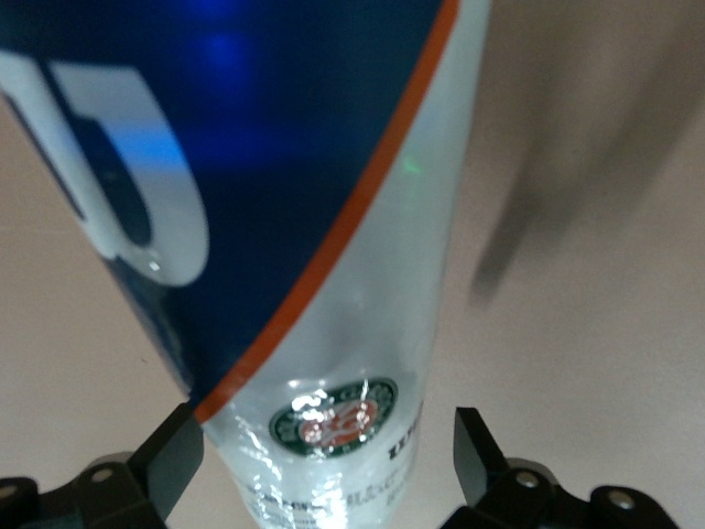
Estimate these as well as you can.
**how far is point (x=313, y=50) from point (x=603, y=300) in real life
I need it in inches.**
About 6.2 in

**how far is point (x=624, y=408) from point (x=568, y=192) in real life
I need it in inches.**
About 5.6 in

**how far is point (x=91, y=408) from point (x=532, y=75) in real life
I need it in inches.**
About 10.9 in

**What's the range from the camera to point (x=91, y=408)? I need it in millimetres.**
About 249 mm

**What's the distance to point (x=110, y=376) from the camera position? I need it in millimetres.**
About 222 mm

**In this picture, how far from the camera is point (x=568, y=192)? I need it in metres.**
About 0.130 m

